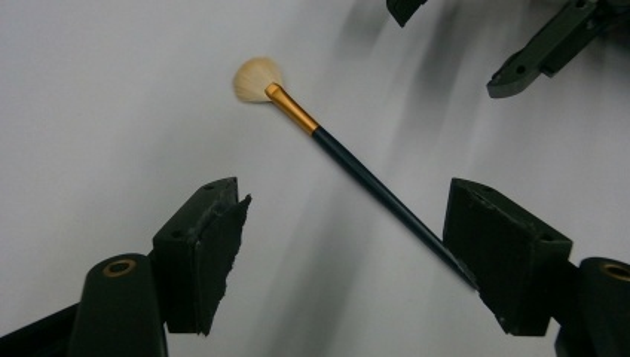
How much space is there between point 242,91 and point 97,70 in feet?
0.261

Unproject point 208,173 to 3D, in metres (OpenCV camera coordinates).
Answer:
(-0.052, -0.003, 0.157)

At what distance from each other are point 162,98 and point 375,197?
4.80 inches

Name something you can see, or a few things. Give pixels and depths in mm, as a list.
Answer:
- loose brush (357, 167): 161 mm

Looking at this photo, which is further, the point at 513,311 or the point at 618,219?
the point at 618,219

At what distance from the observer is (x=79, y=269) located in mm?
137

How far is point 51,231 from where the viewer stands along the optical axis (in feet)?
0.463

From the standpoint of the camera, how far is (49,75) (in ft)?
0.554

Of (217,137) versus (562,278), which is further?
(217,137)

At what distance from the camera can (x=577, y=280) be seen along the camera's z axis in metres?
0.064

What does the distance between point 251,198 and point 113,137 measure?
7.6 cm

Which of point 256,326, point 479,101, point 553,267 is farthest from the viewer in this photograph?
point 479,101

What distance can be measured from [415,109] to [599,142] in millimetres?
111

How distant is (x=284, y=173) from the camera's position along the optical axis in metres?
0.161

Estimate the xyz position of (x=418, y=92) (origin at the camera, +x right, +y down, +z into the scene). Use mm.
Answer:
(60, -50, 186)

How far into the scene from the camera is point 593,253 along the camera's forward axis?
0.162 metres

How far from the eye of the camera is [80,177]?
0.151 metres

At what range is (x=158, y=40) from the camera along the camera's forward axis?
0.600 ft
